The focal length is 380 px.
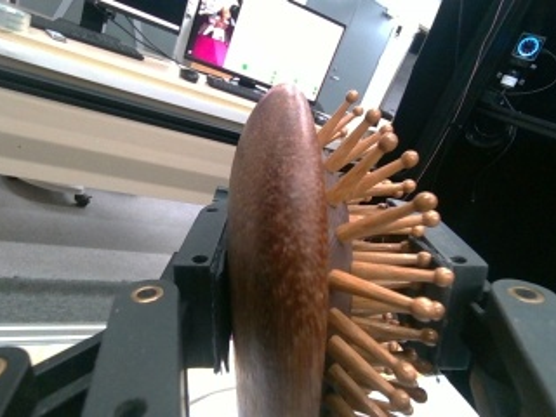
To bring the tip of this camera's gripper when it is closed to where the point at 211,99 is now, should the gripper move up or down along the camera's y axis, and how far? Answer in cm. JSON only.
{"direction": "up", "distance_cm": 36.2}

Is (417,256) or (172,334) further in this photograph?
(417,256)

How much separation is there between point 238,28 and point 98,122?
0.698m

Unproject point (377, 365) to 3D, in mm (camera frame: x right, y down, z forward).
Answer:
(22, 34, 82)

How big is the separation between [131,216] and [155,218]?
0.381ft

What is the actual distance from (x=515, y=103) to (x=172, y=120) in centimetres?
109.4

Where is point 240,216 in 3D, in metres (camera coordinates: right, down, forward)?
(-0.007, 0.002, 0.075)

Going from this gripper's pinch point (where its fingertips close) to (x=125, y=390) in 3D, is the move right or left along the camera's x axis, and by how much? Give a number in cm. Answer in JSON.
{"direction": "left", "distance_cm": 2.9}

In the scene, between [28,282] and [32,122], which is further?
[28,282]

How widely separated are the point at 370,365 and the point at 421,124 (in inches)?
52.63

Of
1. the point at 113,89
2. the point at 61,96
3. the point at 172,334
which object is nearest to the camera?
the point at 172,334

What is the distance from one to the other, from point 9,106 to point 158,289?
1.257 metres

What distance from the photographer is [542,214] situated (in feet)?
3.811

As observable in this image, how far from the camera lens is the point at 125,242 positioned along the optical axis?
161.0 cm

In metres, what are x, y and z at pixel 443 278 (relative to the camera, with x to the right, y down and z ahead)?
(0.035, 0.015, 0.079)

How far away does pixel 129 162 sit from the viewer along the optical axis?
1257mm

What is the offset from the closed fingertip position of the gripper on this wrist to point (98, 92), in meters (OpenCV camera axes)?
(-0.418, -0.271, 0.735)

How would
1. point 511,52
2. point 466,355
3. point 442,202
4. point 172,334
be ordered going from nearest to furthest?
1. point 172,334
2. point 466,355
3. point 511,52
4. point 442,202

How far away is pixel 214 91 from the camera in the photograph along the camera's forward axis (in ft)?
4.465

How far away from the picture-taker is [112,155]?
48.22 inches

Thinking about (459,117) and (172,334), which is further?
(459,117)

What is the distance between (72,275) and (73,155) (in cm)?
43.9

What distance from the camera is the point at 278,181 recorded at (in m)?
0.071

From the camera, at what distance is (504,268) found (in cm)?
126.0

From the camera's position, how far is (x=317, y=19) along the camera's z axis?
1.581m

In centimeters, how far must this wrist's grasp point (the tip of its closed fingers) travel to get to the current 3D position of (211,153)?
127.5

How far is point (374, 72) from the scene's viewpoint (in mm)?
5052
